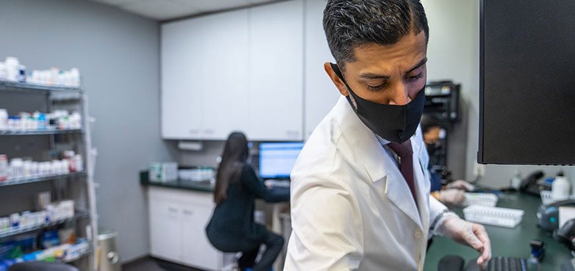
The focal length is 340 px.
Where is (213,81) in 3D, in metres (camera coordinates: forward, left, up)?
(3.31, 0.72, 0.53)

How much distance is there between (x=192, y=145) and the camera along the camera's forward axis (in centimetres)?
362

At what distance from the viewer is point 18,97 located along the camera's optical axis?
2.46 m

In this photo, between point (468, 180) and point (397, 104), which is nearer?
point (397, 104)

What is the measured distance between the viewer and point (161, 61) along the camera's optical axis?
3611 millimetres

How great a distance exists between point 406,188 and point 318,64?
6.72 ft

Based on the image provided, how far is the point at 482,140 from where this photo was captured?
0.50m

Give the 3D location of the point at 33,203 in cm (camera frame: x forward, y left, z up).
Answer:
(260, 195, -53)

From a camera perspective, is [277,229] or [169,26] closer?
[277,229]

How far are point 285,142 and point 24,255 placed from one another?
79.7 inches

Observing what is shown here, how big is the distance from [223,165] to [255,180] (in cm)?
25

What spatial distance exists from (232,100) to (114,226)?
5.31 ft

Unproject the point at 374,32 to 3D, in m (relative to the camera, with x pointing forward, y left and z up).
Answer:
(0.58, -0.15, 0.18)

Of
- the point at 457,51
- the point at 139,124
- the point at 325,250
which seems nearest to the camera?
the point at 325,250

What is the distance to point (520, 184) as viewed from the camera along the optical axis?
2.38 metres

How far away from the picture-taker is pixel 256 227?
2.49m

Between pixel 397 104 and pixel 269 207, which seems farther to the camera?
pixel 269 207

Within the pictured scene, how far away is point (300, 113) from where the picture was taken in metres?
2.92

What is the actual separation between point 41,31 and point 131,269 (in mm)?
2208

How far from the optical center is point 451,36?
80.1 inches

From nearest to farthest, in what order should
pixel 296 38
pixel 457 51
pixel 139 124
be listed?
1. pixel 457 51
2. pixel 296 38
3. pixel 139 124

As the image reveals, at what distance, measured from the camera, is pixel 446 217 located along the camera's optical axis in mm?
1011

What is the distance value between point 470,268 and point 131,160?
315 centimetres
